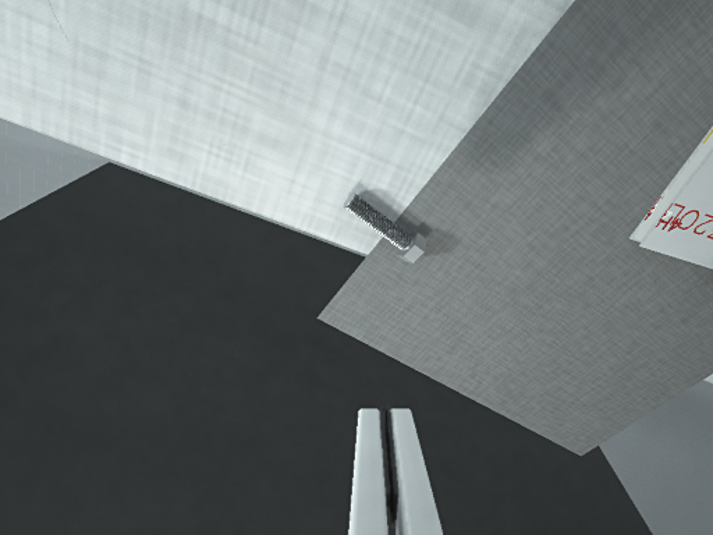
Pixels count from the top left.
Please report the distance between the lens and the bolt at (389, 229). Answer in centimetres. 21.2 centimetres
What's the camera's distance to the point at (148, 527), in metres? 0.354 metres
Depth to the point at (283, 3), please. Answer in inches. 6.6 inches
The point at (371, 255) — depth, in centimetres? 23.3 centimetres
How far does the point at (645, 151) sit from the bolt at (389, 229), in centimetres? 14.0 centimetres
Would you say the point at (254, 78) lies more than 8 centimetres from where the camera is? yes
